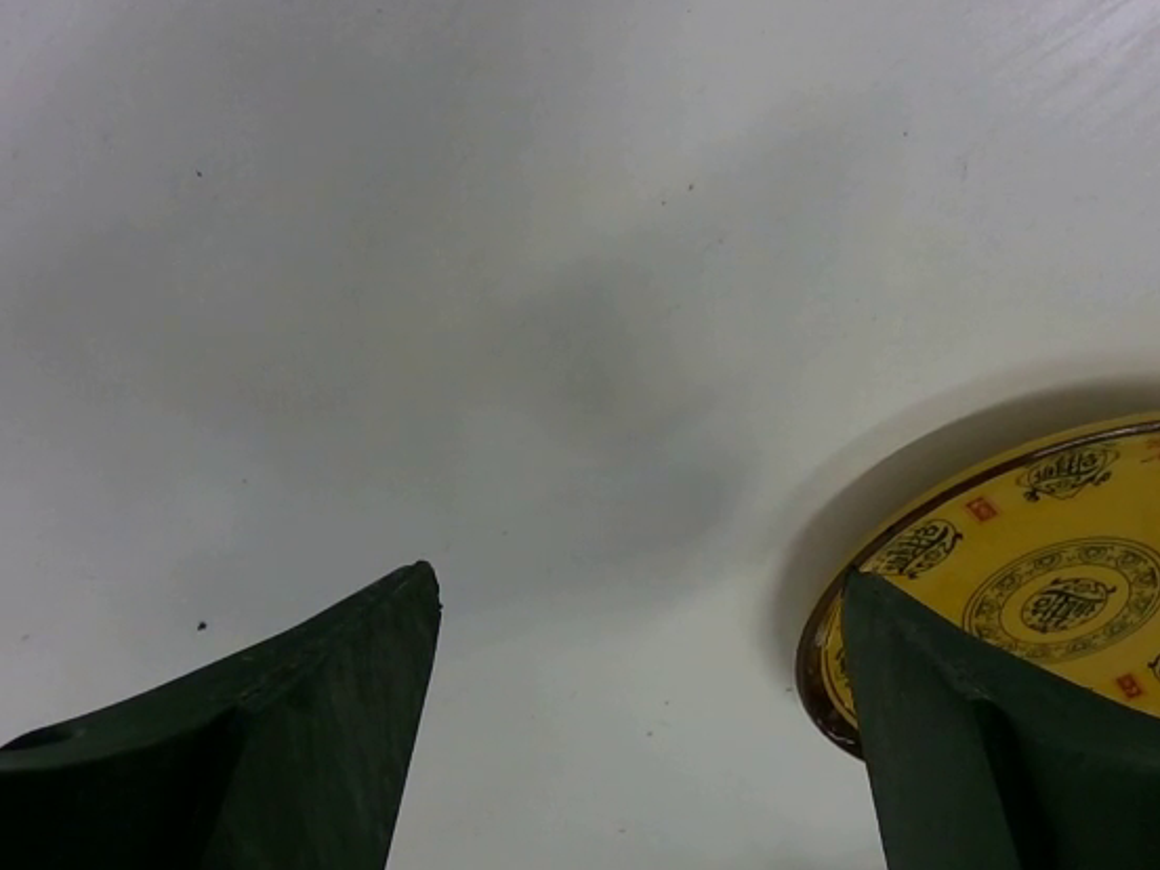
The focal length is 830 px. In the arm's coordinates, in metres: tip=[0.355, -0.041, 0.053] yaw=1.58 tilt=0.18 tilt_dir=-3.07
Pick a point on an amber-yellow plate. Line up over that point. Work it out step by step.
Amber-yellow plate: at (1152, 557)
Going straight down, the gripper lands at: (646, 437)
Offset right in the picture ≈ 0.129 m
Offset up in the picture ≈ -0.041 m
Picture right, in the arm's axes = (cos(yaw), sin(yaw)) = (cos(1.58), sin(1.58)) = (-0.009, 1.000)
Picture up, in the arm's axes = (-sin(yaw), cos(yaw)) = (-1.000, -0.009)
Move = offset right × picture right + offset up × picture up = 0.129 × (-0.009, 1.000) + (-0.041) × (-1.000, -0.009) = (0.040, 0.129) m
Goal = tip + move = (0.355, -0.041) + (0.040, 0.129) = (0.395, 0.088) m
Distance to move = √(0.040² + 0.129²) = 0.135 m
Already lined up (within 0.02 m)? 0.135 ≥ 0.02, so no
